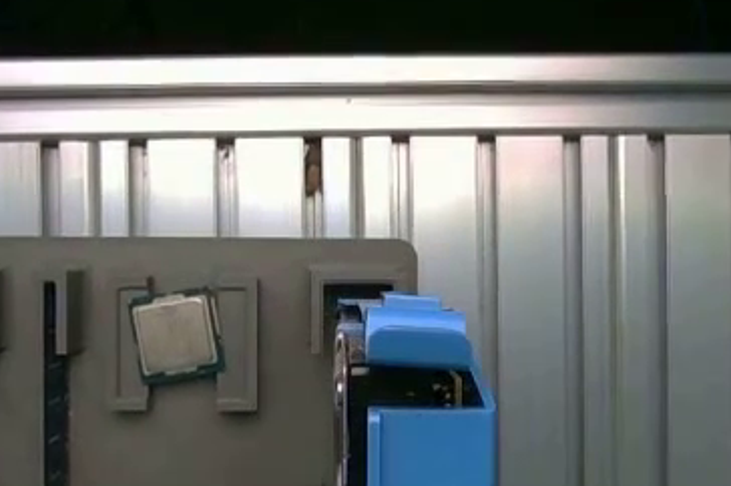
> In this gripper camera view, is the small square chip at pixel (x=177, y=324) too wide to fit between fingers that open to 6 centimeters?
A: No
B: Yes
A
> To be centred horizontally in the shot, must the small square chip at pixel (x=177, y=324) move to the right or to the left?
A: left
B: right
B
